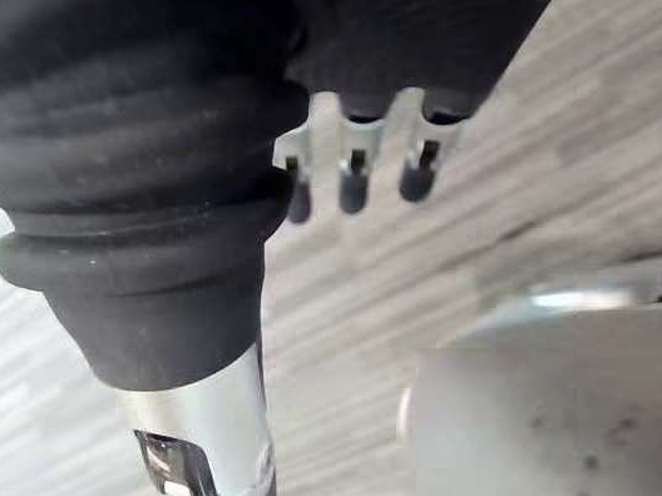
What's the depth to the surface at <633, 179>? Answer: ~18.4 in
Is the surface at <385, 357> less than 30 in away from where the picture was taken? (Y/N) Answer: Y
Could you check if the surface at <499, 298> is closer to the camera than 40 in? (Y/N) Answer: Y
Looking at this photo, would you say the surface at <413, 59> is nearer to the camera than the surface at <273, 278>? (Y/N) Answer: Y
